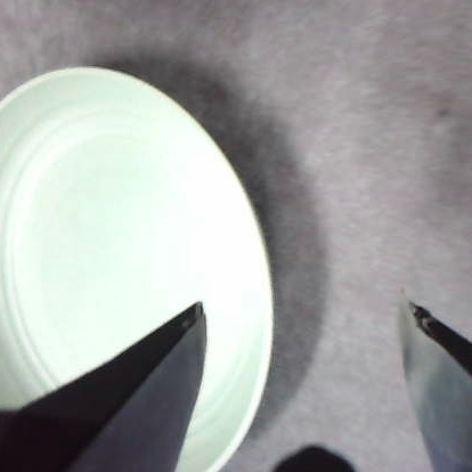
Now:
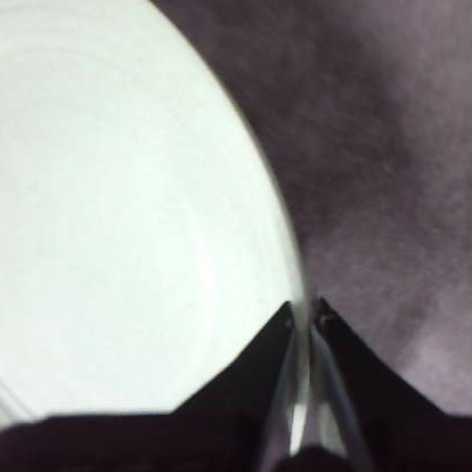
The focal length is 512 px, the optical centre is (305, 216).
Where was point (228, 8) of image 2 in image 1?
[207, 87]
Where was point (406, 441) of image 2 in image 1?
on the gripper
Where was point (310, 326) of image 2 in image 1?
on the gripper
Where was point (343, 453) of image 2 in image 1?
on the gripper
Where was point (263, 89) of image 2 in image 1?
[233, 139]
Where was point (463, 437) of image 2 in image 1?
on the gripper
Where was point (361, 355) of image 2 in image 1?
on the gripper
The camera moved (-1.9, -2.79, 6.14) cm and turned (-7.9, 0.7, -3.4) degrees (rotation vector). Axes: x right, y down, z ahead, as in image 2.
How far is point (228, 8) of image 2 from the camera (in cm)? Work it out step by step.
Same point in image 1: (207, 87)
Lens distortion: small
With the camera's turn undone = (207, 87) rotated by (7.9, -0.7, 3.4) degrees = (206, 2)
Disparity in x = 206 − 228 = -22 px
Pixels from centre = 206 − 305 = -99 px
Depth = (focal length × move right − pixels from centre × move ahead) / disparity = (512 × (-1.9) − (-99) × 6.14) / (-22) = (-972.8 − (-607.86)) / (-22) = -364.94 / (-22) = 16.6 cm
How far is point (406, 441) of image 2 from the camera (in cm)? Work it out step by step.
Same point in image 1: it moves with the camera, so can't triangulate
Depth by eye ≈ 5.5 cm
